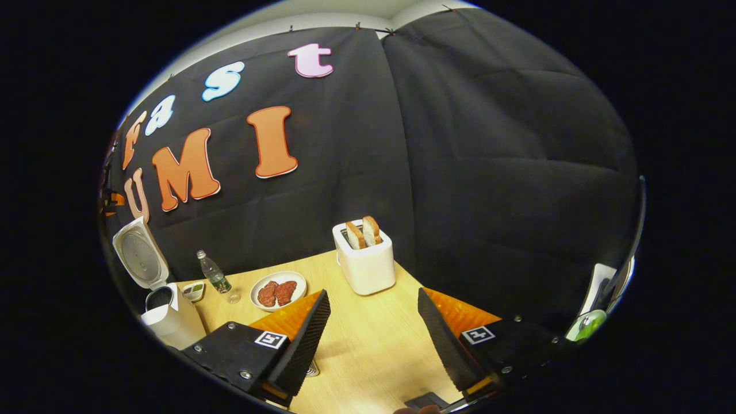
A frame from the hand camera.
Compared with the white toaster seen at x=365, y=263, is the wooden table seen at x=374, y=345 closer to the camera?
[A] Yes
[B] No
[A]
